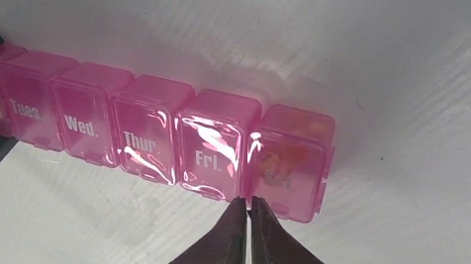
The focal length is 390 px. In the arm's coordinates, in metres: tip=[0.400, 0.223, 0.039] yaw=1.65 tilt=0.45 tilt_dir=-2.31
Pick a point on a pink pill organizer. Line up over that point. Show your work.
Pink pill organizer: at (147, 105)
Going straight down, the gripper lands at: (266, 172)
Offset right in the image ~ -0.039 m
Offset up in the image ~ 0.036 m
Image right, in the arm's axes = (cos(yaw), sin(yaw)) = (cos(1.65), sin(1.65)) = (-0.079, 0.997)
Image up, in the arm's axes = (-sin(yaw), cos(yaw)) = (-0.997, -0.079)
Move = offset right * image right + offset up * image up = -0.039 * (-0.079, 0.997) + 0.036 * (-0.997, -0.079) = (-0.033, -0.042) m
New position = tip + move = (0.400, 0.223) + (-0.033, -0.042) = (0.367, 0.181) m
Length of the move = sqrt((-0.033)**2 + (-0.042)**2) = 0.053 m
Lined up before the move (within 0.02 m)? 0.053 >= 0.02, so no
